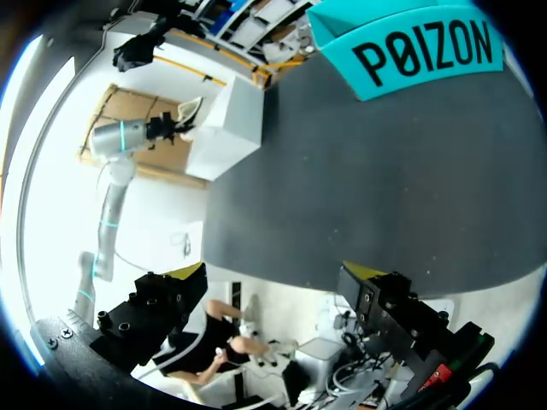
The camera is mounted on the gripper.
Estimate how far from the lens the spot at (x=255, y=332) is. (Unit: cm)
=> It's roughly 145.2 centimetres from the lens.
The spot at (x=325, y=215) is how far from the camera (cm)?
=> The camera is 33.2 centimetres from the spot at (x=325, y=215).
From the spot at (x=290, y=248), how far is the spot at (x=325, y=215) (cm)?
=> Roughly 10.8 centimetres in a straight line.
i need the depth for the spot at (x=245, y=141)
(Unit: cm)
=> Depth: 53.3 centimetres.
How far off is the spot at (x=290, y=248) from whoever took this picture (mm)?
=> I'd say 382 millimetres.
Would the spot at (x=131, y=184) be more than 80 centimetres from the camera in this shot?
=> Yes.
